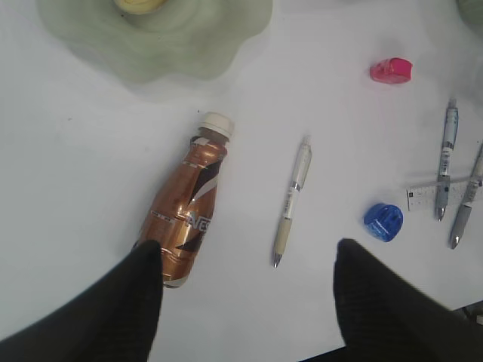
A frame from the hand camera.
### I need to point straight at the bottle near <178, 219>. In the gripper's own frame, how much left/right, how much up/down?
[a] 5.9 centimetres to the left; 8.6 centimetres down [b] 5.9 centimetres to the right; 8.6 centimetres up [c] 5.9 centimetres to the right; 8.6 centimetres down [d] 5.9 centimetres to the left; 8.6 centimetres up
a

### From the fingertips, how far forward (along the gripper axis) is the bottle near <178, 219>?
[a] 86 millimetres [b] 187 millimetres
b

